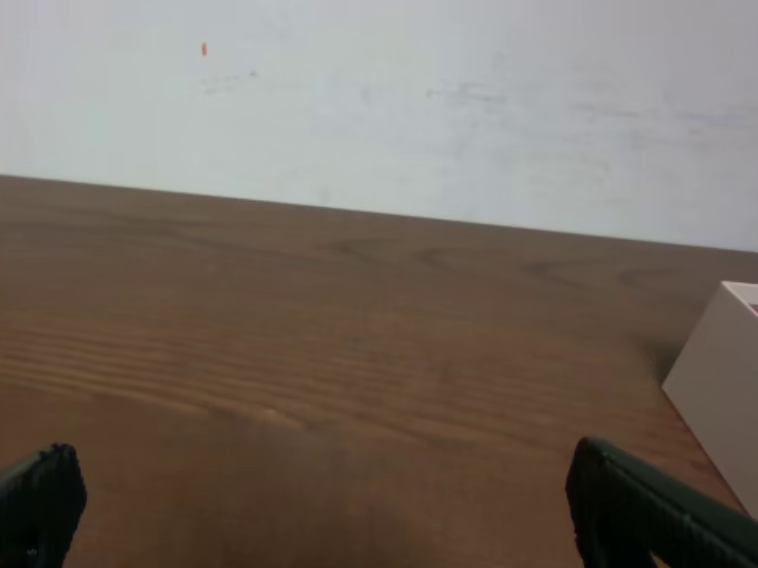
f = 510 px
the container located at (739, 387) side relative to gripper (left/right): right
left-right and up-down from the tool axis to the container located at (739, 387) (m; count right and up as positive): 0.245, -0.108
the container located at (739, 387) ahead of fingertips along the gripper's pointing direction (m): 0.165
